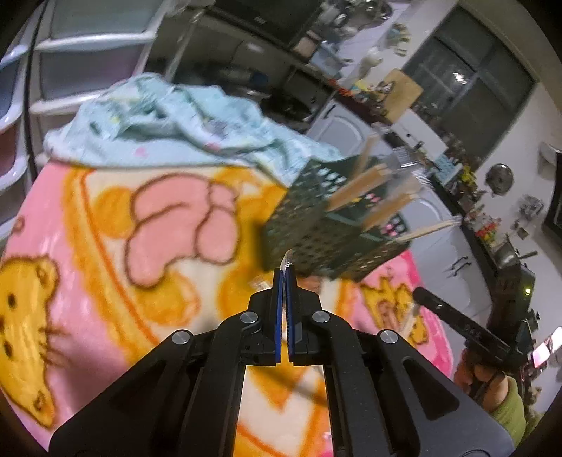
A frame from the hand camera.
Seen from the camera, the surface at (264, 107) lies at a depth of 112.0cm.
From the viewpoint of this photo, the surface at (450, 270) is 92.9cm away.
From the surface at (264, 107) to the surface at (450, 270) it is 142.4cm.
Seen from the camera, the surface at (432, 196) lies at a depth of 118.7cm.
The depth at the surface at (129, 352) is 11.9cm.
In camera coordinates, the surface at (396, 90) has a depth of 141.9cm.
Between the surface at (276, 305) and the surface at (127, 300), the one more in the foreground is the surface at (276, 305).
